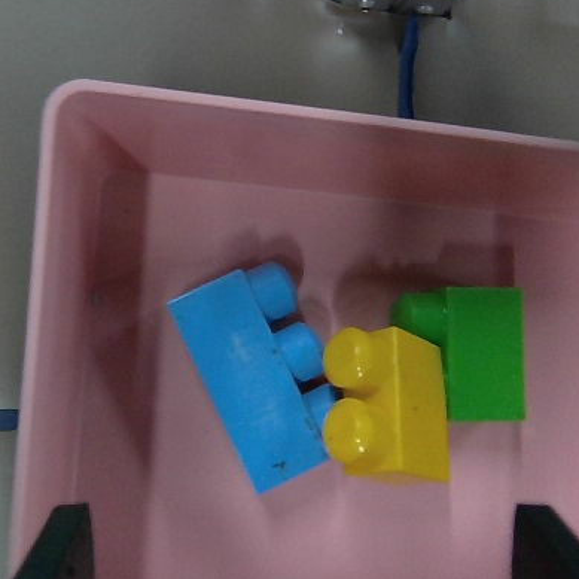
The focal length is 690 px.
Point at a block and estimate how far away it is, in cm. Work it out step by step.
Location: (477, 329)
Edges: (455, 287), (459, 420)
Size in the image = sqrt((459 - 455)^2 + (420 - 287)^2) = 133 px
Physical size: about 6.2 cm
Depth = focal length * physical size / size in the image = 690 * 6.2 / 133 = 32.2 cm
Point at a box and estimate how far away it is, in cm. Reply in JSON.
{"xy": [171, 189], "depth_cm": 34.3}
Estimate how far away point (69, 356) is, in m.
0.29
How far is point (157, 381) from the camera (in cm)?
33.8
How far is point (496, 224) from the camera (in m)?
0.37
